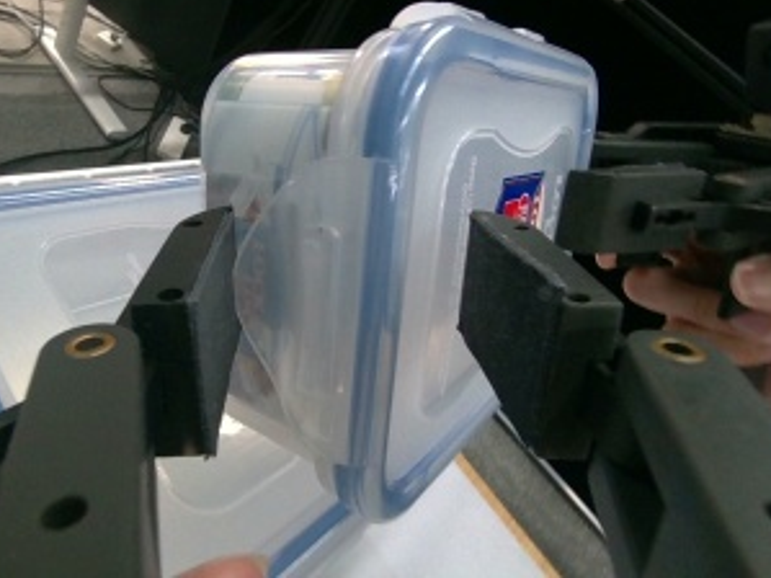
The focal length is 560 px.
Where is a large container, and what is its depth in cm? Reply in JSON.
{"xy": [426, 127], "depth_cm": 10.3}
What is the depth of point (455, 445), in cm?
16.7
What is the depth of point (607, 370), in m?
0.078
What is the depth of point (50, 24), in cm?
184.8
